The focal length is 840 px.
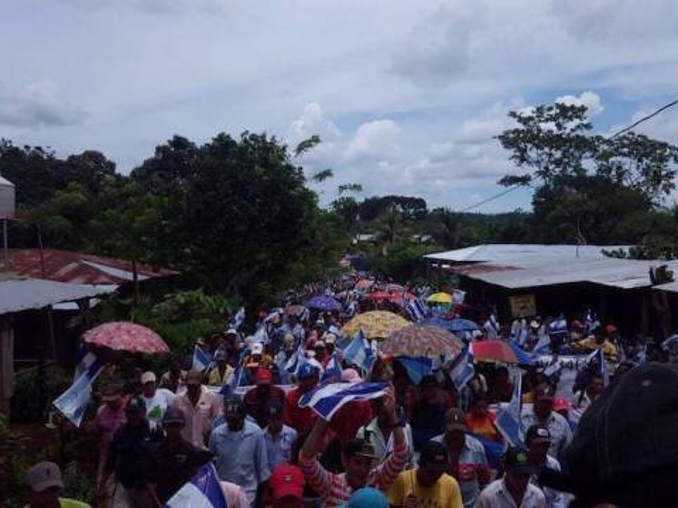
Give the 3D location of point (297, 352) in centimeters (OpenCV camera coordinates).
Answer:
(-59, 139, 1195)

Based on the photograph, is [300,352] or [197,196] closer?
[300,352]

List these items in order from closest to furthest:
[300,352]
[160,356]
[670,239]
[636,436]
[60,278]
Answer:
[636,436], [300,352], [160,356], [60,278], [670,239]

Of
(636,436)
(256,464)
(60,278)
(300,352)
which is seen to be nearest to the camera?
(636,436)

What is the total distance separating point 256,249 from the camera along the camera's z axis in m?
23.2

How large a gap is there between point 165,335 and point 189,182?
8.04 metres

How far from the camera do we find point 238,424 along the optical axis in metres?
6.98

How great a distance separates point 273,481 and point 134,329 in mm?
6596

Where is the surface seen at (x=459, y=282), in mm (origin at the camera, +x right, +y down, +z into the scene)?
(5729, 1374, 39809)

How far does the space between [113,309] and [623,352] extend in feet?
34.0

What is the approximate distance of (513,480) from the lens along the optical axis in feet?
17.2

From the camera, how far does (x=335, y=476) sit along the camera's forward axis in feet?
18.0

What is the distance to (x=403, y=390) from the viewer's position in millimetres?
8551

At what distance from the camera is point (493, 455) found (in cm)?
691

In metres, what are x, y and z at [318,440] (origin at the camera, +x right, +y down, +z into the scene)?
(-0.13, 1.17, 5.28)

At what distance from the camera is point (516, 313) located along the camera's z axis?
20876 mm

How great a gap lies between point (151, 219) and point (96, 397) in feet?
39.2

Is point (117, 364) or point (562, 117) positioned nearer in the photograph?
point (117, 364)

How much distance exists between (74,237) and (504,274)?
16.1m

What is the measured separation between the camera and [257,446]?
22.9 feet

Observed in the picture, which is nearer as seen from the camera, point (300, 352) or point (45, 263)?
point (300, 352)

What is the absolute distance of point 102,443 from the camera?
7804 millimetres

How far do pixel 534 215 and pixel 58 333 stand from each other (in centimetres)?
3691
